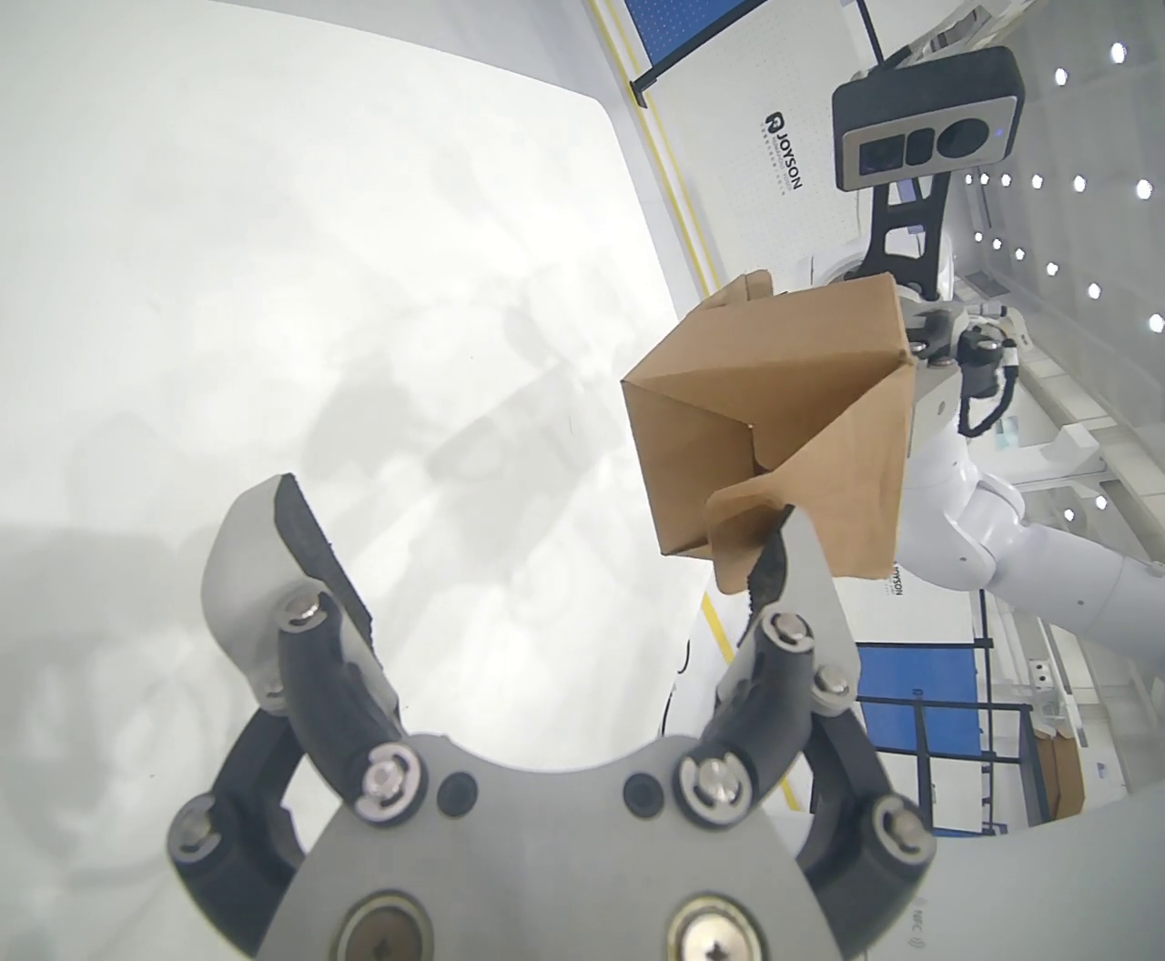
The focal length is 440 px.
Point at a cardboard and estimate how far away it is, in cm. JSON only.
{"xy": [766, 401], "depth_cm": 13.0}
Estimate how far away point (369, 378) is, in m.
0.230
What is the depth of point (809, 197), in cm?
228.3
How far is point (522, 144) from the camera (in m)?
0.373
